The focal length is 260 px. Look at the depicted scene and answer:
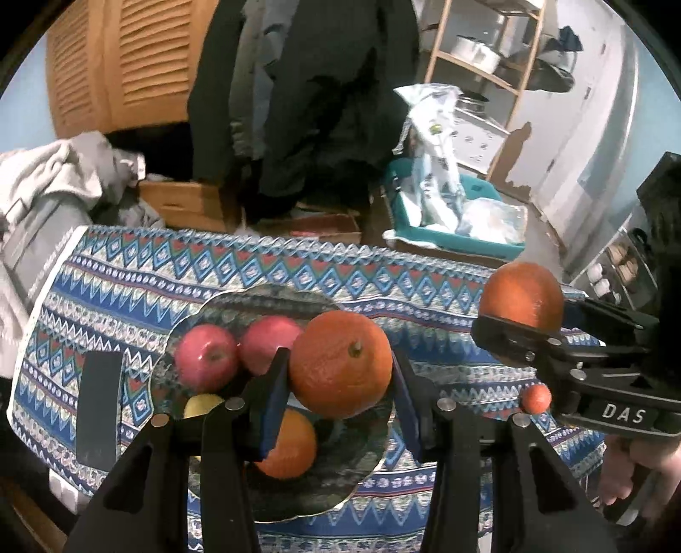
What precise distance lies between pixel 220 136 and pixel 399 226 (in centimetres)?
43.2

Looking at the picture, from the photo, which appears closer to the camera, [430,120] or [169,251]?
[169,251]

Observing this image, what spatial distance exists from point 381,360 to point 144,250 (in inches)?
15.29

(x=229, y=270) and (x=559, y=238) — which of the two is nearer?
(x=229, y=270)

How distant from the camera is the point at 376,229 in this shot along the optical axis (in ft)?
2.057

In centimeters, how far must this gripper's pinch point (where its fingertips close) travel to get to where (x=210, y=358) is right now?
15.6

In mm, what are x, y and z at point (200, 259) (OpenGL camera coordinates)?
(-194, 39, -330)

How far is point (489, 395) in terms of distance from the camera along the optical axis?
0.299 m

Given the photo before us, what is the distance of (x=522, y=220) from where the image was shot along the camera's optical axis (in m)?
0.487

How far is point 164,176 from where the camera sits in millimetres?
679

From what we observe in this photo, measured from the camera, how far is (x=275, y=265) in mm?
351

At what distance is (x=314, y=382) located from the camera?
92 mm

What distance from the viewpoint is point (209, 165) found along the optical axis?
492mm

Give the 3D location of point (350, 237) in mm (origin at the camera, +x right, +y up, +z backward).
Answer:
(31, 138, -724)

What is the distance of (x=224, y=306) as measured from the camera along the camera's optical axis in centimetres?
30.4

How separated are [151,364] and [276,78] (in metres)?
0.489

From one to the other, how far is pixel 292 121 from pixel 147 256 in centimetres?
33.5

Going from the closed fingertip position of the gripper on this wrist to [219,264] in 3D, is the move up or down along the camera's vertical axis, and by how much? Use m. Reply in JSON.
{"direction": "up", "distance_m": 0.065}

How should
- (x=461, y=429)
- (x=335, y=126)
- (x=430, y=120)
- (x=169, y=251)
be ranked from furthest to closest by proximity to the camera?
1. (x=335, y=126)
2. (x=430, y=120)
3. (x=169, y=251)
4. (x=461, y=429)

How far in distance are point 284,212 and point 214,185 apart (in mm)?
241

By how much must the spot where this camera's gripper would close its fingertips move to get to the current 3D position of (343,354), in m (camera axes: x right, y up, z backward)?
(0.002, 0.010, 0.038)

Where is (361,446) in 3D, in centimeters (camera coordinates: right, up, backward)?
(2.4, -16.5, -23.5)

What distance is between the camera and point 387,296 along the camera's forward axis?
33.0 centimetres

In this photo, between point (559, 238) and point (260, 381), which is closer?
point (260, 381)

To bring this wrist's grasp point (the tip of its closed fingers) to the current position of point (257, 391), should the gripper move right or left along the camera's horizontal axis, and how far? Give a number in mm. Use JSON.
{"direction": "left", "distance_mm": 28}

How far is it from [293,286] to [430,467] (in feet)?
0.914

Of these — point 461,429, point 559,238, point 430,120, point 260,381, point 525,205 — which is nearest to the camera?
point 461,429
